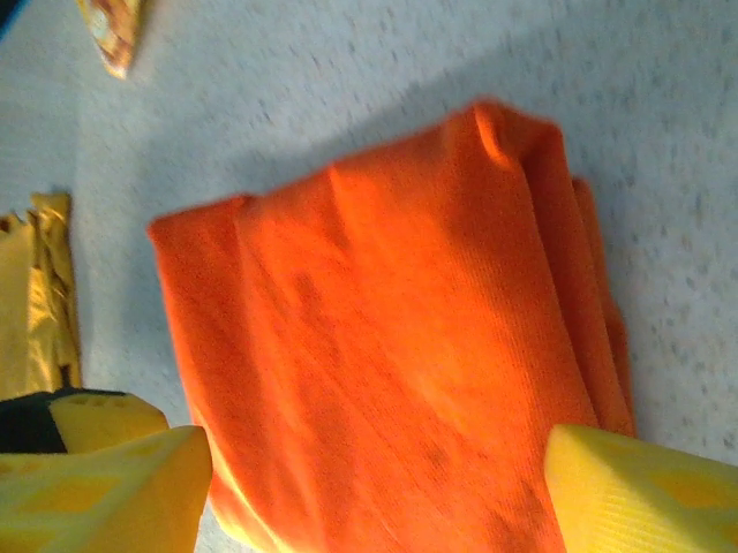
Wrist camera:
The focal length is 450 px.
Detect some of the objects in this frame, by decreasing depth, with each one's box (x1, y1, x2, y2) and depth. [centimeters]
1. gold foil packet: [0, 194, 81, 400], 47.1 cm
2. gold foil packet: [77, 0, 143, 78], 34.3 cm
3. orange folded cloth: [150, 103, 634, 553], 16.3 cm

